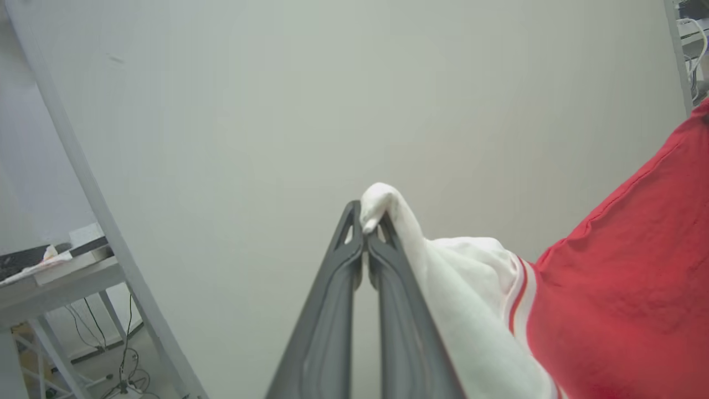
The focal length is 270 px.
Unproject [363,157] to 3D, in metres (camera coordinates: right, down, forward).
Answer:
(0.016, -0.055, 0.453)

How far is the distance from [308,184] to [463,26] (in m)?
0.365

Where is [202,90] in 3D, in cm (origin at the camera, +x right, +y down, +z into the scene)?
(-22.6, -14.9, 39.9)

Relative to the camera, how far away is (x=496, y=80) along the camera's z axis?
461 millimetres

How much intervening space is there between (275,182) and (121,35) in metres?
0.302

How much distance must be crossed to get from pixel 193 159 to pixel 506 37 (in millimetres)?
550

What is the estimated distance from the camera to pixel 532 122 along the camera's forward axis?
1.575ft

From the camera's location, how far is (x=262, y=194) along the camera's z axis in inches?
17.19

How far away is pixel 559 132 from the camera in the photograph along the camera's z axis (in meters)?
0.489

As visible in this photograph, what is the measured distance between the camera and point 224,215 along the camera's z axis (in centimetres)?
43.3

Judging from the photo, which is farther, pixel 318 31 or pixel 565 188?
pixel 565 188

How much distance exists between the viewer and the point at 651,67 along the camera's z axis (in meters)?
0.483

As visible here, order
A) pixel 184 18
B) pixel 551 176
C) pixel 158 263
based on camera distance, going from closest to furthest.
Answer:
pixel 184 18
pixel 158 263
pixel 551 176

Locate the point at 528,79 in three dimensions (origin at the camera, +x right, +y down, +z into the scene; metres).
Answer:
(0.307, -0.194, 0.467)

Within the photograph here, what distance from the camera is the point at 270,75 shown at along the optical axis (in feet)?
1.349

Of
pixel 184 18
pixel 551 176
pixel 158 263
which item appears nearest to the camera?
pixel 184 18

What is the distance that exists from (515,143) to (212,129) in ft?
1.683

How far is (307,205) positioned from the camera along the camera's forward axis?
452 millimetres

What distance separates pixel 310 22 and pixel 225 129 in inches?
8.21

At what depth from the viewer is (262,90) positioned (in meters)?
0.412

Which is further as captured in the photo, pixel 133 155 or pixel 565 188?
pixel 565 188

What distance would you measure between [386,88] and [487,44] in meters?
0.190

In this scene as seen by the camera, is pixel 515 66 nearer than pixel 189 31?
No
